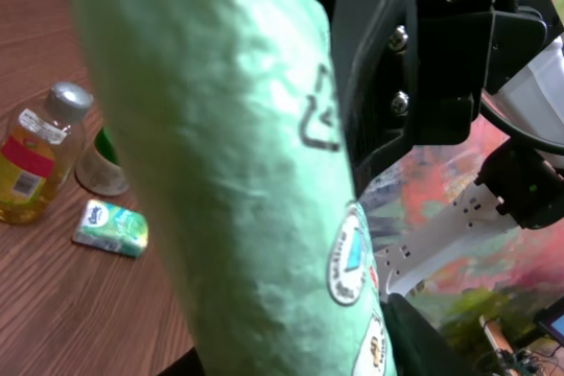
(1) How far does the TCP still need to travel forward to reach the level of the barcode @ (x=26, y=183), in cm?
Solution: 22.0 cm
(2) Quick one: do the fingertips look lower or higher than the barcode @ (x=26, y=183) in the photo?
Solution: lower
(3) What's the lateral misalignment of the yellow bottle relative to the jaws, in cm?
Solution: left by 26.7 cm
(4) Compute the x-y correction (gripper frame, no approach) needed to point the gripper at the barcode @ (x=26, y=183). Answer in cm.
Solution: left by 28.3 cm, then down by 6.5 cm
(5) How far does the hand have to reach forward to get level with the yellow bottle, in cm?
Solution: 21.8 cm
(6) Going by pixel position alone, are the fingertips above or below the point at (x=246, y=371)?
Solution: above
